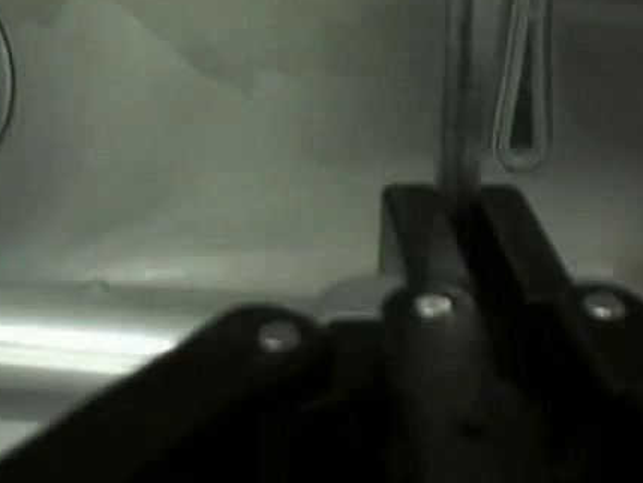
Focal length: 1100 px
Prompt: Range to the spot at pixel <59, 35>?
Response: 402 mm

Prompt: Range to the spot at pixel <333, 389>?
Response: 123 mm

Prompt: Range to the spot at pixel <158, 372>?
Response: 114 mm

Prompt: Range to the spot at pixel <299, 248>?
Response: 442 mm

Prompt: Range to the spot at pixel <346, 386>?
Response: 124 mm

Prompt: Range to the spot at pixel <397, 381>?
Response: 109 mm

